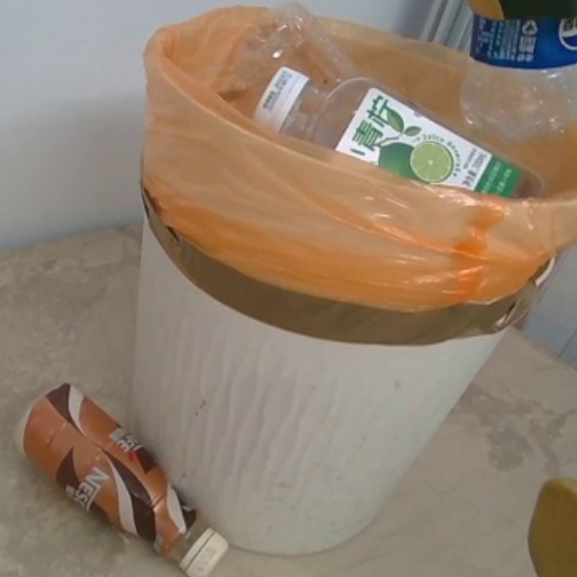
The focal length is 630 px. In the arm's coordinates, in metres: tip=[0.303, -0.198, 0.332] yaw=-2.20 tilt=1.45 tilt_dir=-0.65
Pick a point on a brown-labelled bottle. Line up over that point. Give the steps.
Brown-labelled bottle: pixel (111, 473)
Going straight down, the gripper lands: below the image
Error right in the image ≈ -0.021 m
Error up in the image ≈ 0.217 m
Image right, in the arm's axes = (cos(yaw), sin(yaw)) = (cos(-2.20), sin(-2.20)) = (-0.589, -0.808)
Image up, in the arm's axes = (-sin(yaw), cos(yaw)) = (0.808, -0.589)
Move = error right * image right + error up * image up = -0.021 * (-0.589, -0.808) + 0.217 * (0.808, -0.589) = (0.188, -0.111) m
New position = tip + move = (0.303, -0.198) + (0.188, -0.111) = (0.491, -0.309) m
Distance to move = sqrt(0.188^2 + (-0.111)^2) = 0.218 m
Lined up already (within 0.02 m)? 0.218 >= 0.02, so no
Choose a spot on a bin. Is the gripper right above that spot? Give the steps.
Bin: pixel (311, 401)
Going straight down, the gripper lands: below the image
Error right in the image ≈ 0.080 m
Error up in the image ≈ 0.189 m
Image right, in the arm's axes = (cos(yaw), sin(yaw)) = (cos(-2.20), sin(-2.20)) = (-0.589, -0.808)
Image up, in the arm's axes = (-sin(yaw), cos(yaw)) = (0.808, -0.589)
Move = error right * image right + error up * image up = 0.080 * (-0.589, -0.808) + 0.189 * (0.808, -0.589) = (0.106, -0.176) m
New position = tip + move = (0.303, -0.198) + (0.106, -0.176) = (0.409, -0.374) m
Distance to move = sqrt(0.106^2 + (-0.176)^2) = 0.205 m
Lined up (within 0.02 m)? 0.205 >= 0.02, so no
